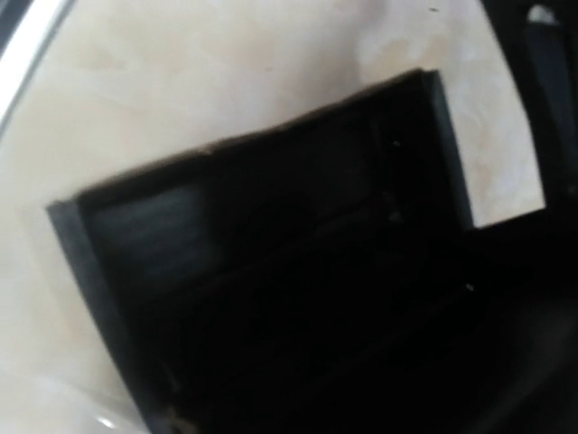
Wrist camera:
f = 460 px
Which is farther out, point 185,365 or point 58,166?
Point 185,365.
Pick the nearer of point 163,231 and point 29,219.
Point 29,219.
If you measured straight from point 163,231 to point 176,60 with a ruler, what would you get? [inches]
2 inches.
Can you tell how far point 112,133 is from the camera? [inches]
5 inches.
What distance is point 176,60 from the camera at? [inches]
6 inches.
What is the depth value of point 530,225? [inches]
5 inches.
